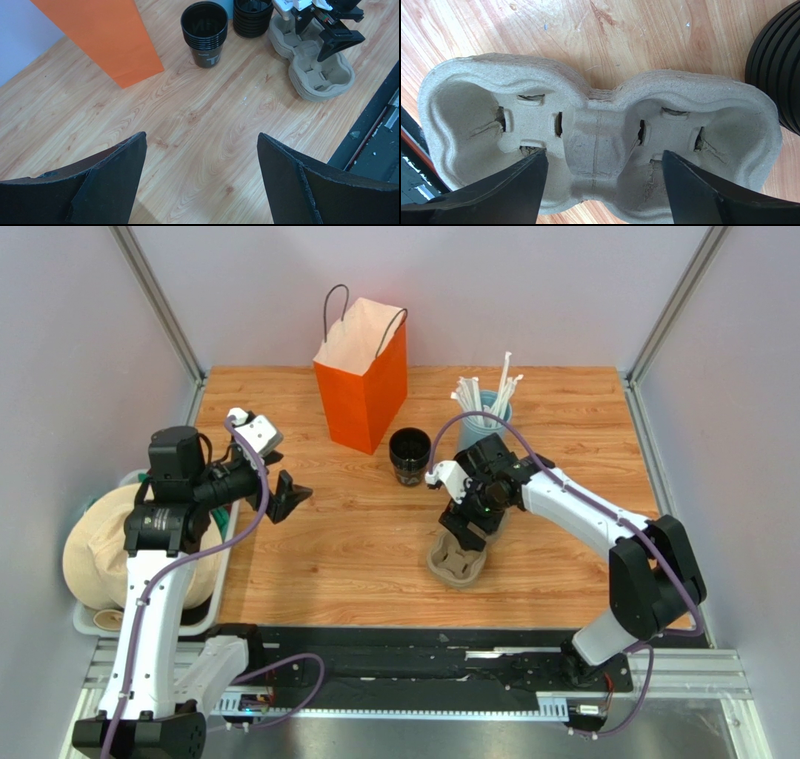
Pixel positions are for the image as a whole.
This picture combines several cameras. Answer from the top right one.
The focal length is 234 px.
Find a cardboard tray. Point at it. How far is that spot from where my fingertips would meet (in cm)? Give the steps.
Where the fingertips would meet: at (604, 156), depth ≈ 14.9 cm
Cardboard tray: at (681, 81), depth ≈ 12.2 cm
Forward = object depth − fingertip depth = 12.2 − 14.9 = -2.7 cm
Right of the fingertips ≈ 4.0 cm
Down from the fingertips ≈ -4.2 cm
Straight-line distance = √(forward² + right² + down²) = √((-2.7)² + 4.0² + (-4.2)²) = 6.4 cm
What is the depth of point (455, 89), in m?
0.137
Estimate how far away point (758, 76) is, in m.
0.157
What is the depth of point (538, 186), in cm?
12.9
